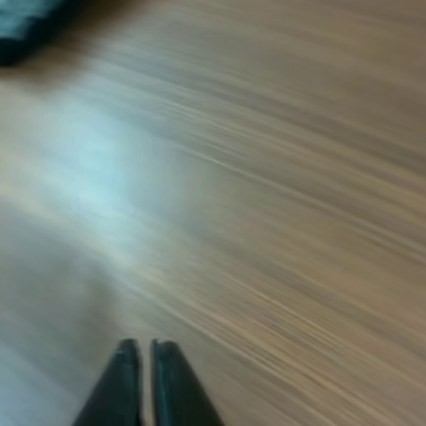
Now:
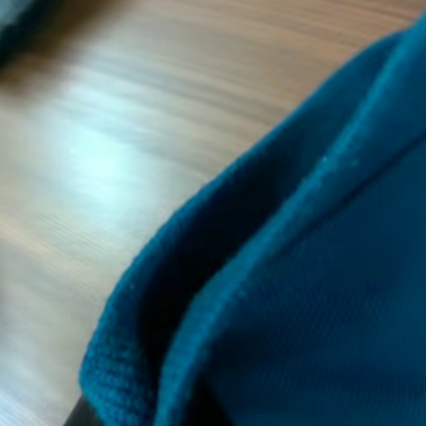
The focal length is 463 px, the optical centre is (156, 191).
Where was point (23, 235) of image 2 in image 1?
[38, 207]
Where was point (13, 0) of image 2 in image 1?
out of view
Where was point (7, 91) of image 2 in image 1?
[30, 79]
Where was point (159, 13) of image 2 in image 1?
[174, 17]
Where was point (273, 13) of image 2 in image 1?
[275, 20]
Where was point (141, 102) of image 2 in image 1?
[154, 93]
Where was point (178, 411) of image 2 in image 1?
on the gripper
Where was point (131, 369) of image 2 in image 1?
on the gripper
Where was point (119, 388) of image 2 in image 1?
on the gripper
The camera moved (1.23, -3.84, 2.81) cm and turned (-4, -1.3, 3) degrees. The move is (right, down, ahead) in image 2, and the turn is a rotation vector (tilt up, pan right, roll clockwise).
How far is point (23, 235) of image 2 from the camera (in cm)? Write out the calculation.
In image 1: (38, 207)
Lens distortion: small
Without the rotation = (38, 207) rotated by (4, 1.3, -3) degrees = (49, 181)
Parallax in y = 181 - 235 = -54 px
Pixels from centre = 181 - 191 = -10 px
Depth = (focal length · move down - pixels from centre · move ahead) / parallax = (463 · (-3.84) - (-10) · 2.81) / (-54) = (-1777.92 - (-28.1)) / (-54) = -1749.82 / (-54) = 32.4 cm
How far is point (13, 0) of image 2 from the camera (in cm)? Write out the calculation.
In image 1: out of view, so can't triangulate
Estimated depth ≈ 31.0 cm
